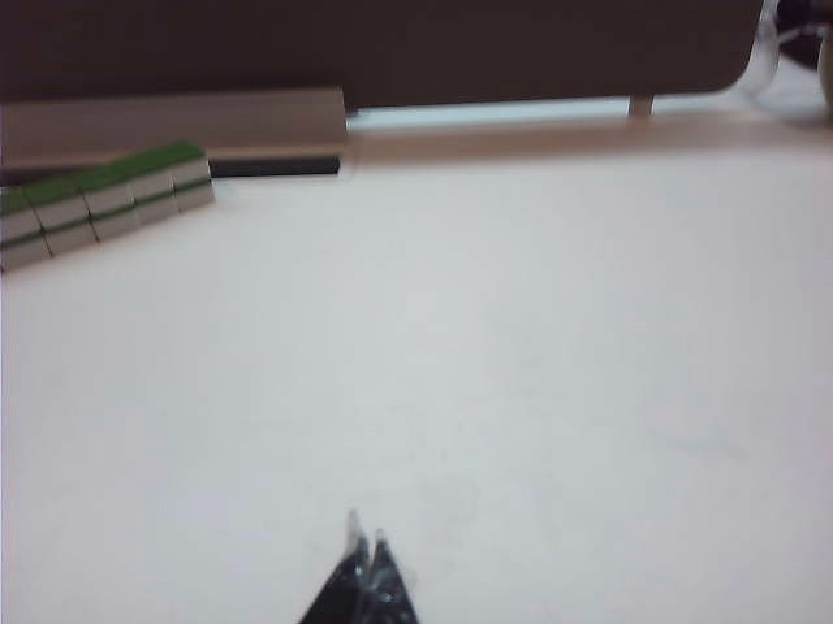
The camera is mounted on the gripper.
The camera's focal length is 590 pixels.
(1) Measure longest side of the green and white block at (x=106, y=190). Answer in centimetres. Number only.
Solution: 5.1
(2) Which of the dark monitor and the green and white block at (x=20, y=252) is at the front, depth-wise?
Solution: green and white block
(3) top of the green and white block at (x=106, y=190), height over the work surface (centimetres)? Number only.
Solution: 4.4
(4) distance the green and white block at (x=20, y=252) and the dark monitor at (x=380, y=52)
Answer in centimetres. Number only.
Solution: 37.2
